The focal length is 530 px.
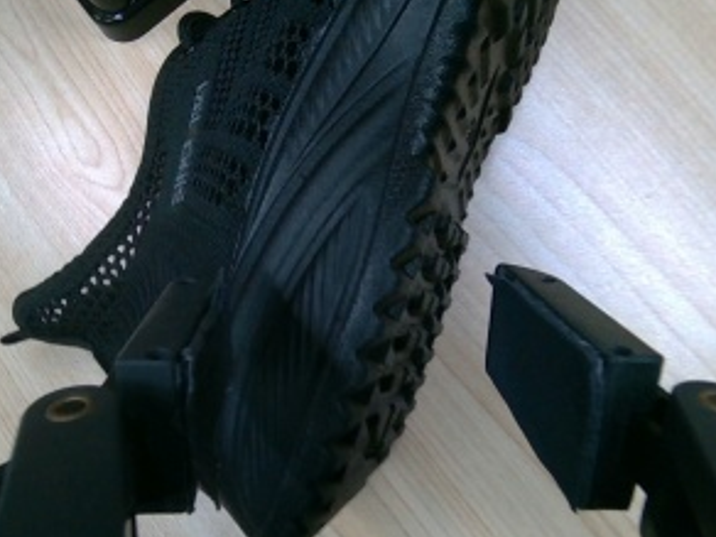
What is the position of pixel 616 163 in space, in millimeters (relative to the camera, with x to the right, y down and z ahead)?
(89, -37, 192)

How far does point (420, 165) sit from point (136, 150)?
139 millimetres

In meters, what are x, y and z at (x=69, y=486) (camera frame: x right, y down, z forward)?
(-0.029, 0.022, 0.052)

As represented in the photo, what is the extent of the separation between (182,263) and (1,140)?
0.135 m

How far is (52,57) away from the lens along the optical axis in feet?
0.679

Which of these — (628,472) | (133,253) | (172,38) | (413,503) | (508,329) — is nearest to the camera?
(628,472)

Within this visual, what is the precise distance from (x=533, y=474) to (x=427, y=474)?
0.112 feet

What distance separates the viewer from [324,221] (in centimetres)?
10.8

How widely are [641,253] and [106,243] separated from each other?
6.82 inches

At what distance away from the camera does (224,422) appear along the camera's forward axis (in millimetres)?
100

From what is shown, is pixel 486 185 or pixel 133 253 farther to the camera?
pixel 486 185

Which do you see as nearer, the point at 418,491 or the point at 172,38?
the point at 418,491

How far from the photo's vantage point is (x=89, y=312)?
6.09 inches

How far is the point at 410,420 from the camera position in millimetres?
184

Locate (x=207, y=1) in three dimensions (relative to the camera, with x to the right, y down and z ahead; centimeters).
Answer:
(-6.0, -10.7, 20.7)

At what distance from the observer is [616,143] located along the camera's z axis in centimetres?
19.3

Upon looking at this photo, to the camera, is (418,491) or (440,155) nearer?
(440,155)

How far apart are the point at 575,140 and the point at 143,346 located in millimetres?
172

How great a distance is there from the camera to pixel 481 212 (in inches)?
7.56

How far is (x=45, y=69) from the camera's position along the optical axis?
0.206m

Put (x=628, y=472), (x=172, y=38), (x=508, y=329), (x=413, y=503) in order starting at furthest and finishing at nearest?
(x=172, y=38), (x=413, y=503), (x=508, y=329), (x=628, y=472)

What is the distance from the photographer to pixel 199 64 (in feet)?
0.517

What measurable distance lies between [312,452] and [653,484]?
5.9cm
